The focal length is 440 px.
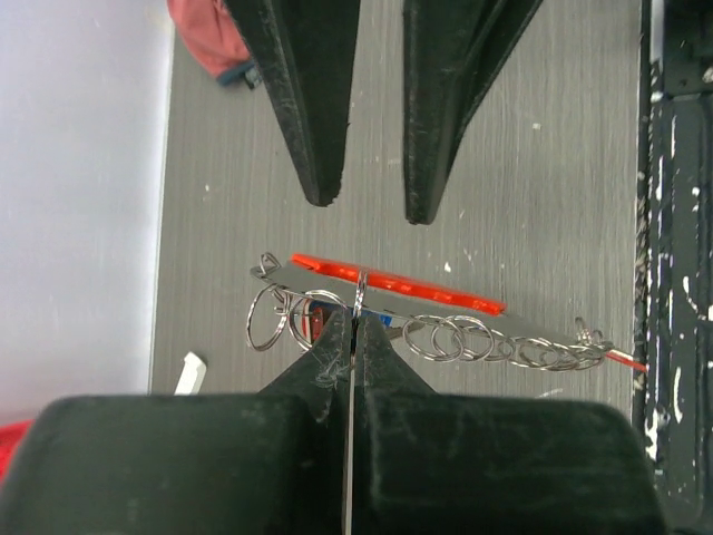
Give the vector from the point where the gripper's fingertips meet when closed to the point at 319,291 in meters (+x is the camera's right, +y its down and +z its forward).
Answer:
(-0.011, -0.009, 0.005)

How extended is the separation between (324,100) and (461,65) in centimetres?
3.9

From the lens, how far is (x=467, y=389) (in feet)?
1.629

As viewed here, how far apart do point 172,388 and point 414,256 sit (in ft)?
1.541

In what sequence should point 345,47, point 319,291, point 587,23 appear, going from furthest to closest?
point 587,23
point 319,291
point 345,47

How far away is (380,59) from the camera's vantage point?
0.573 metres

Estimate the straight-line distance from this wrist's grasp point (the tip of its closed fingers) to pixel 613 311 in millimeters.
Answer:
387

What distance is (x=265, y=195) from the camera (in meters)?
0.650

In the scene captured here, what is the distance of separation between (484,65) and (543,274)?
0.394 meters

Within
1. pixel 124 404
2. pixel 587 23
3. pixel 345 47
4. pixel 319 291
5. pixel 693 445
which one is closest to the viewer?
pixel 124 404

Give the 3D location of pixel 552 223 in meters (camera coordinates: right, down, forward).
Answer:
(0.209, -0.049, 0.465)

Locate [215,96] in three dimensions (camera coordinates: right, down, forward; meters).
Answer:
(-0.231, -0.283, 0.710)

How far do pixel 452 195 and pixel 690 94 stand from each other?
0.244 meters

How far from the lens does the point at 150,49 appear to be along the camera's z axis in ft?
2.472

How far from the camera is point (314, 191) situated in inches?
4.67

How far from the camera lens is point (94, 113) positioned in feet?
2.208

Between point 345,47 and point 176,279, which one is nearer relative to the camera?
point 345,47

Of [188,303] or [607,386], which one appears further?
[188,303]

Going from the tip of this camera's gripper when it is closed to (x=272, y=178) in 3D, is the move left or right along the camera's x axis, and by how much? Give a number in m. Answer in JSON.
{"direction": "left", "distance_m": 0.122}

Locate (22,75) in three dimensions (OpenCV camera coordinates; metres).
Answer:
(-0.455, -0.265, 0.588)

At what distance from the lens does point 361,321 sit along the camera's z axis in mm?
131

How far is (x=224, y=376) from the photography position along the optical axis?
0.668 meters

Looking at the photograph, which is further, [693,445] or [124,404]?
[693,445]

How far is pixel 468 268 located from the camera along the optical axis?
504 millimetres

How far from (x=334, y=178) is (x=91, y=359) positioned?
71.0cm

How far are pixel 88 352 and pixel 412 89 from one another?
74.7cm

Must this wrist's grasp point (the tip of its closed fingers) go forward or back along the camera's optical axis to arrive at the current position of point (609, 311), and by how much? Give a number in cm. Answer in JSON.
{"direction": "forward", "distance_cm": 28.6}
